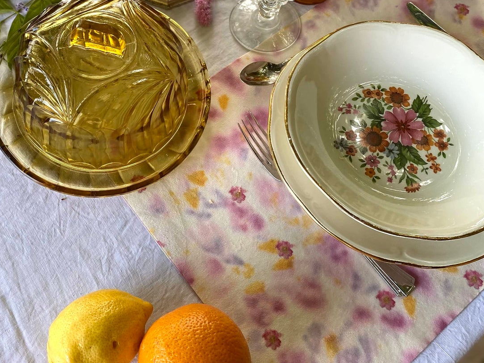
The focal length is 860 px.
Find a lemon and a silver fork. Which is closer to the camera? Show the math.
Lemon: at (97, 336), depth ≈ 59.2 cm
Silver fork: at (269, 164), depth ≈ 69.6 cm
Depths: 59.2 < 69.6
Closer: lemon
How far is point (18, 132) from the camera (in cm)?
66.2
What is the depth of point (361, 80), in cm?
70.5
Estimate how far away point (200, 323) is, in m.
0.59
